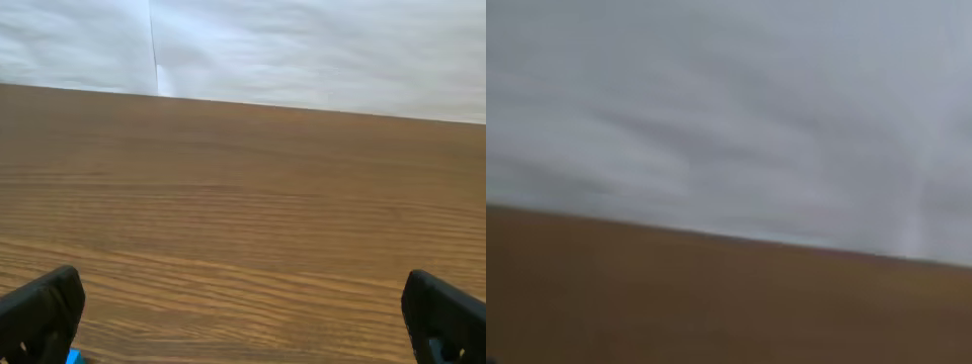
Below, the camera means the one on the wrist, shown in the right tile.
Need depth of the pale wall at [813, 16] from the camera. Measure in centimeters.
59.4 centimeters.

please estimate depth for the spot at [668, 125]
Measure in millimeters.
634 millimeters.

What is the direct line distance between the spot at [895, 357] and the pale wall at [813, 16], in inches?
12.6 inches.

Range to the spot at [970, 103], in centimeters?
62.9 centimeters.

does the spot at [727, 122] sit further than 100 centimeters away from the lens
No.

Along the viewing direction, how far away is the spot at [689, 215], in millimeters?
673 millimeters.

